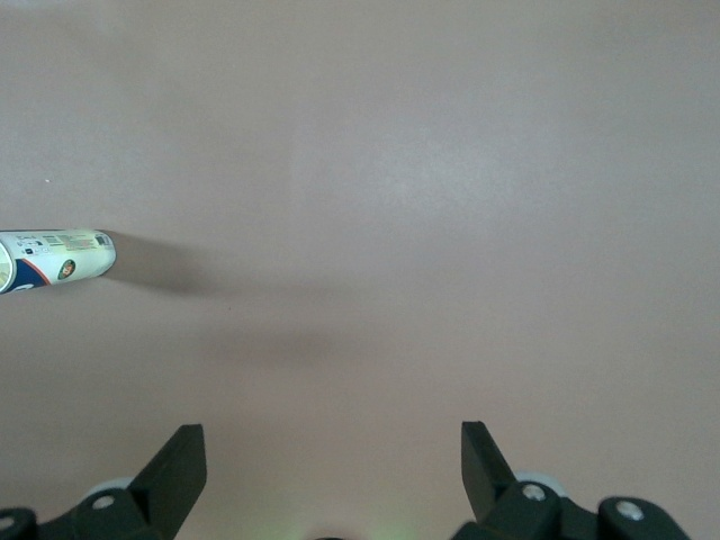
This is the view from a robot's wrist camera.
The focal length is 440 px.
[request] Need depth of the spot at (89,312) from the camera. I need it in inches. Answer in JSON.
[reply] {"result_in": 26.9}
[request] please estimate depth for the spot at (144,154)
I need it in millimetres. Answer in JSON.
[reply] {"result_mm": 651}
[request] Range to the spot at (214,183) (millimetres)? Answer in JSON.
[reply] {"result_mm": 656}
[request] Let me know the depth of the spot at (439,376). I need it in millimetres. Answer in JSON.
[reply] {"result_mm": 690}
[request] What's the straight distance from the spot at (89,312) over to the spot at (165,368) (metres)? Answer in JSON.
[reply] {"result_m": 0.149}
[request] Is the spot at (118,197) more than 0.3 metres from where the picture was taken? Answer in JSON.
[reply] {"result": true}
